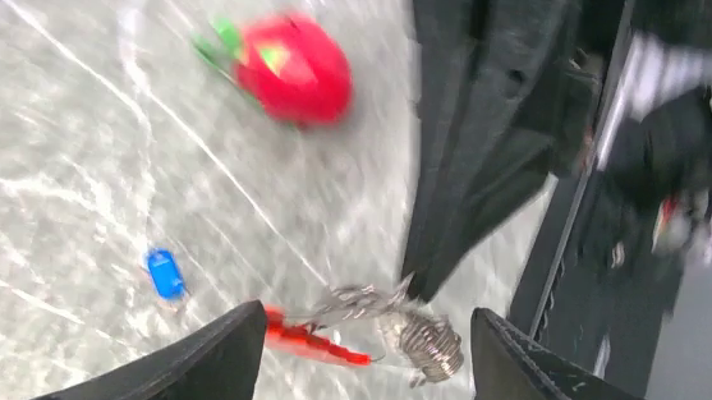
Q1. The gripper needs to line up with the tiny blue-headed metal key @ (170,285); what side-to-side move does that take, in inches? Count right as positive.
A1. -7.2

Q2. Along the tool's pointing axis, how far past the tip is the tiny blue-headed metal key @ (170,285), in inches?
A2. 6.7

